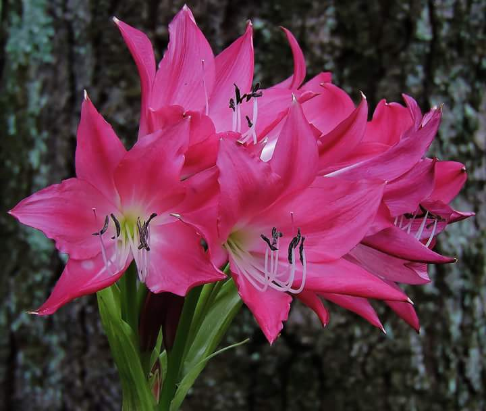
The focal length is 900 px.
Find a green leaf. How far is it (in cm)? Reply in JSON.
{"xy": [208, 337], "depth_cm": 51.7}
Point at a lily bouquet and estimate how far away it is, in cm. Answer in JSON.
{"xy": [239, 209], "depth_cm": 44.7}
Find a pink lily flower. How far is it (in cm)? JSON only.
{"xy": [288, 228], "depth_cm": 47.4}
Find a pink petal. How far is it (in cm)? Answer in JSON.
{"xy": [326, 215], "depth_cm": 46.3}
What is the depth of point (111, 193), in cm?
45.7
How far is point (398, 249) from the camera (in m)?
0.47
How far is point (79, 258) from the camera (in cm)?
44.4
